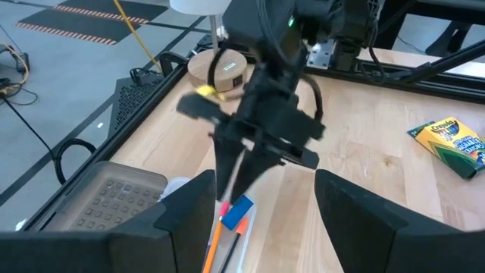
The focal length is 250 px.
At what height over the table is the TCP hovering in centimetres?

25.1 cm

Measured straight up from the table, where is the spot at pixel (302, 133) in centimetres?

17.4 cm

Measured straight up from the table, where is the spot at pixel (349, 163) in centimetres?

0.0 cm

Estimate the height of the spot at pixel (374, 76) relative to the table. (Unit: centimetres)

1.6 cm

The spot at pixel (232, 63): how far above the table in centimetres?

3.2 cm

